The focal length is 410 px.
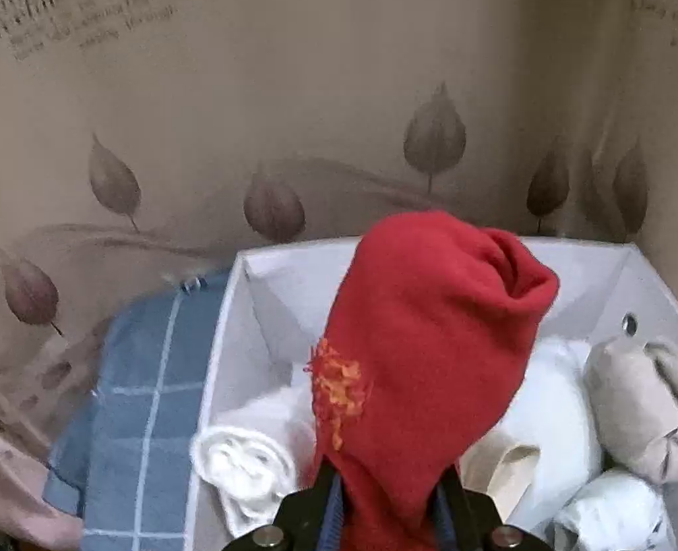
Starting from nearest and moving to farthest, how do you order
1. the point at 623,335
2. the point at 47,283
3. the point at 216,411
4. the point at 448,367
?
the point at 448,367 → the point at 216,411 → the point at 623,335 → the point at 47,283

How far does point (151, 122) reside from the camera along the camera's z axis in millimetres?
303

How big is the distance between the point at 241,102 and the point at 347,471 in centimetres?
29.4

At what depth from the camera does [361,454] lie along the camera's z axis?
0.301 ft

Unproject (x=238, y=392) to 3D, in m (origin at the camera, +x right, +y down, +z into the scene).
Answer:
(-0.057, 0.063, 0.213)

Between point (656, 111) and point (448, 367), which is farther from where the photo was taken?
point (656, 111)

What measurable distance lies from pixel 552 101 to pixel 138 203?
39.0 cm

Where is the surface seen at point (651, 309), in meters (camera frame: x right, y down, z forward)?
(0.228, 0.015, 0.234)

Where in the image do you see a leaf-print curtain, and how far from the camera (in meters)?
[261,92], 0.296 meters

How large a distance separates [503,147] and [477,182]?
0.04 m

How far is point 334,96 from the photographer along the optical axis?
30.1cm

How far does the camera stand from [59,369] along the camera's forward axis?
1.310ft

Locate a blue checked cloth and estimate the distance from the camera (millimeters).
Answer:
(142,410), 298 millimeters

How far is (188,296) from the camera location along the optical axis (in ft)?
1.31

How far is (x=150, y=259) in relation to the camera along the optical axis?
412 millimetres

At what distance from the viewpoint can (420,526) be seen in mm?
91

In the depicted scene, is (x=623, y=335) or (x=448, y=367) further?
(x=623, y=335)

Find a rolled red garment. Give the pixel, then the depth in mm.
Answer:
(432,356), 84 mm

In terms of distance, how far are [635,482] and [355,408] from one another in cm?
19.5

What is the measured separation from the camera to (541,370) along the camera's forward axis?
221 mm
